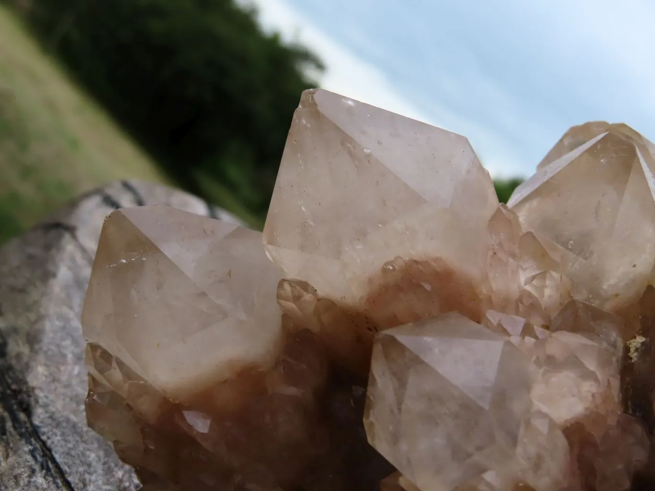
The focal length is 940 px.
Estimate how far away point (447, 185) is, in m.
0.110
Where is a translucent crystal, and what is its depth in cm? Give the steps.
Location: (374, 198)
Opposite edges: (274, 192), (495, 204)
Apparent size = √((495 − 274)² + (204 − 192)²) = 221 px
True size ≈ 2.6 cm
Depth = focal length × true size ÷ apparent size = 940 × 2.6 ÷ 221 = 11.1 cm
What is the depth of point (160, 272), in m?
0.113
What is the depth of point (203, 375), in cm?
11.3
